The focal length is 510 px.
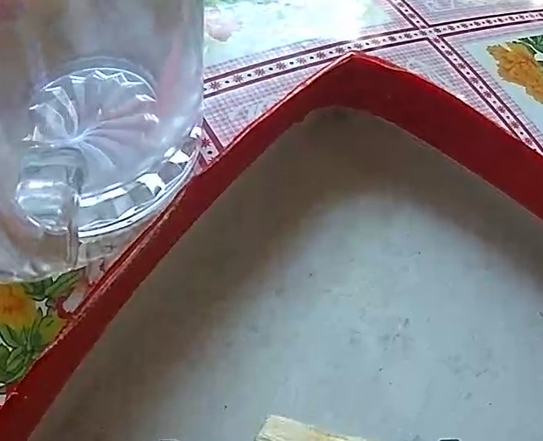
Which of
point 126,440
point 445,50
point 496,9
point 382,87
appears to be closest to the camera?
point 126,440

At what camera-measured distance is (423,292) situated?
15.2 centimetres

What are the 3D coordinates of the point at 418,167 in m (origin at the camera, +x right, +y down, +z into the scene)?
(0.051, -0.020, 0.174)

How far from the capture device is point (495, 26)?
0.790 feet

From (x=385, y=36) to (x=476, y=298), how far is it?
0.13 m

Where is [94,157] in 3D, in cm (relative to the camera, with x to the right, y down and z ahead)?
(-4.6, -1.8, 12.8)

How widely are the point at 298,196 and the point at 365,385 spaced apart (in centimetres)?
6.1

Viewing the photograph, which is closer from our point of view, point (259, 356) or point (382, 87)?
point (259, 356)

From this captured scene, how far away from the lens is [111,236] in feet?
0.42

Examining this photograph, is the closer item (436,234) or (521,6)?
(436,234)

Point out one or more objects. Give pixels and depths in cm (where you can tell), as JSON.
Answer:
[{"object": "clear glass mug", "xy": [2, 26]}, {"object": "red-rimmed tray", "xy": [417, 100], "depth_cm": 16.6}]

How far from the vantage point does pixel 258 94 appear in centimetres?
19.4

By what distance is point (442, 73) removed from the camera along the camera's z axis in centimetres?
21.3

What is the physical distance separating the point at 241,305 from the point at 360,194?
0.183 ft

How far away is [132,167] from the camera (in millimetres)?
136

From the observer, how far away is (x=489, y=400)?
5.36 inches

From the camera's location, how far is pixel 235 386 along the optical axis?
131 millimetres

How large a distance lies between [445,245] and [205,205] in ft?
0.26
